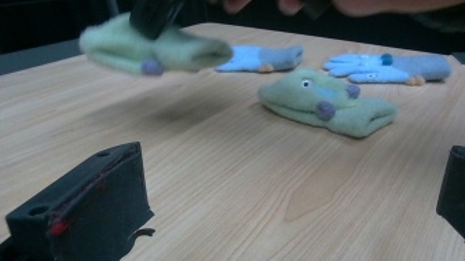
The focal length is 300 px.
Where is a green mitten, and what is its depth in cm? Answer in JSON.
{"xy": [114, 46], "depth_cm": 23.2}
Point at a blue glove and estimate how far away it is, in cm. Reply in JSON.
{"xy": [368, 69], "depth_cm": 35.0}
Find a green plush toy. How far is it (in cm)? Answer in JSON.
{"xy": [310, 96], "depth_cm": 26.4}
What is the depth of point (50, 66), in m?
0.44
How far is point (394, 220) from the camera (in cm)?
17.1
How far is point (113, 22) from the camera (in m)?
0.24
